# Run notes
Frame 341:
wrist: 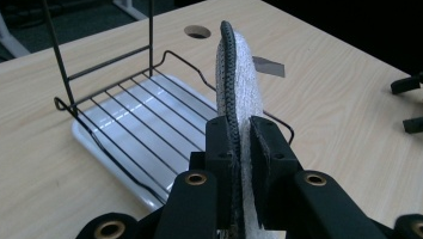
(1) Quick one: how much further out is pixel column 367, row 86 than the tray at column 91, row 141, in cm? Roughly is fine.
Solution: 20
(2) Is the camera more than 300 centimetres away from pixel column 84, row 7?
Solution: No
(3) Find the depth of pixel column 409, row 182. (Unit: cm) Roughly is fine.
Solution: 32
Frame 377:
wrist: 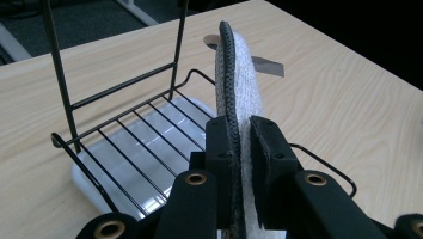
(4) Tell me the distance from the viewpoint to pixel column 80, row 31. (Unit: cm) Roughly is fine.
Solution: 154
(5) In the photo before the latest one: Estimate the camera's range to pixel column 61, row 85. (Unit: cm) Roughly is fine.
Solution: 33
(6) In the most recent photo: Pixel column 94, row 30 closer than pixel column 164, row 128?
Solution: No
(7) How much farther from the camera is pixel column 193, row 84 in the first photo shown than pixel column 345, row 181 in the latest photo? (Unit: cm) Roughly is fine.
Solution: 9
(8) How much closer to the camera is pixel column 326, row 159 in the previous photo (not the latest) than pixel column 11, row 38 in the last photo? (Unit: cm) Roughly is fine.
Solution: 98
